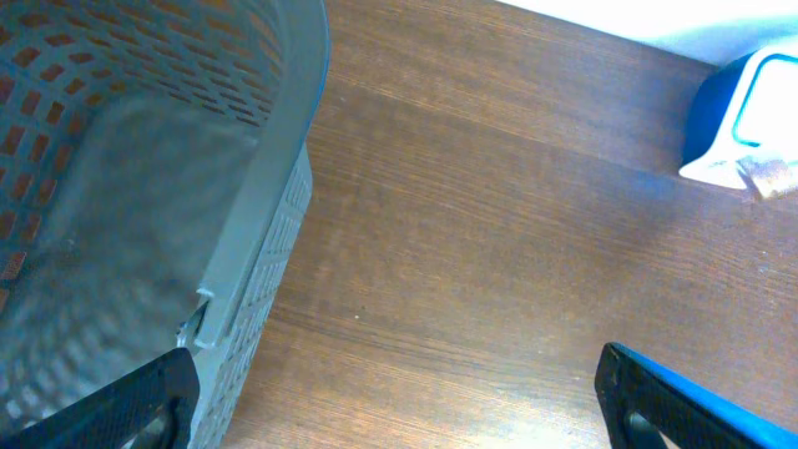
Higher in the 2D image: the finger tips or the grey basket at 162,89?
The grey basket at 162,89
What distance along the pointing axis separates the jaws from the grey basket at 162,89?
Approximately 34.3 cm
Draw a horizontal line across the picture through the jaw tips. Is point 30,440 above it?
No
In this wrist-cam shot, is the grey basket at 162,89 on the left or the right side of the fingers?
Left
